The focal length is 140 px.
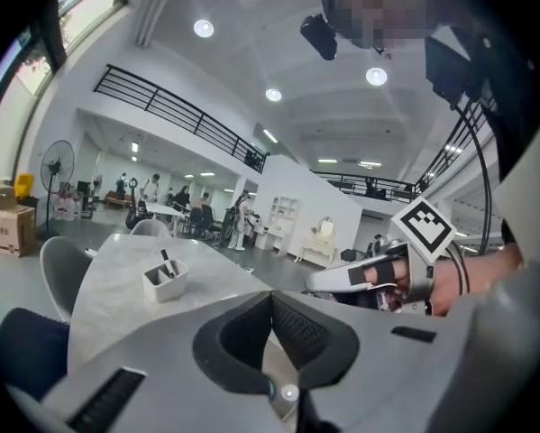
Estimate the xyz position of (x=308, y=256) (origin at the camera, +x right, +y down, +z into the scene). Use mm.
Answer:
(1118, 1151, 3733)

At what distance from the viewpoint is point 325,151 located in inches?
240.44

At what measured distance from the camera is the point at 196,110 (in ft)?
9.806

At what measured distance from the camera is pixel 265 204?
4.658 meters

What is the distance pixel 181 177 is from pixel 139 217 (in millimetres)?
3963

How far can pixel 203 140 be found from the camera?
11.057 feet

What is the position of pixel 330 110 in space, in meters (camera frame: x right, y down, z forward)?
(2.199, -3.849, 3.996)

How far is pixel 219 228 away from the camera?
3.493 metres

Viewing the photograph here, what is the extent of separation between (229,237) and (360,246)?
4.397 metres

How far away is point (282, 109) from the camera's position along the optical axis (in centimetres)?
463.8

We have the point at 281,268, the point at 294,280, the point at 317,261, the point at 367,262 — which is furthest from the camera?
the point at 317,261

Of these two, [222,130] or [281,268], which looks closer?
[281,268]

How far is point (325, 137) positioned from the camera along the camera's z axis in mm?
5352

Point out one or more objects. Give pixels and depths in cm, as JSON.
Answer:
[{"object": "container", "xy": [166, 280], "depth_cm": 30.7}]

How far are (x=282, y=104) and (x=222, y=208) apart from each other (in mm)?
4924

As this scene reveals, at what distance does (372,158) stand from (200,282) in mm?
7645

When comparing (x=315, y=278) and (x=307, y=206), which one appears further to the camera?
(x=307, y=206)

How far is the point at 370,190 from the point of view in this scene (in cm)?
416.8
